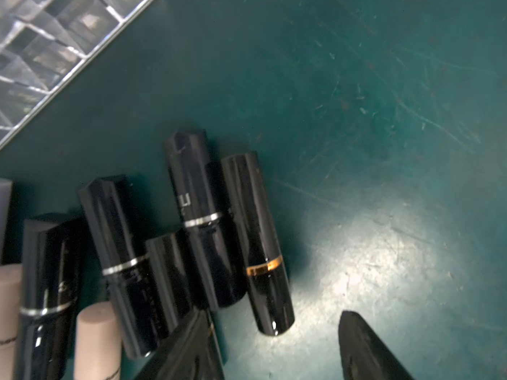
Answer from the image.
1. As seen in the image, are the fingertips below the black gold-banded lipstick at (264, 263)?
Yes.
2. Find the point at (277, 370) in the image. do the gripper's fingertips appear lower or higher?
In the image, the gripper's fingertips appear higher than the point at (277, 370).
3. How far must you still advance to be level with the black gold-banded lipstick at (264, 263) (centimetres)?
It's 2.0 cm.
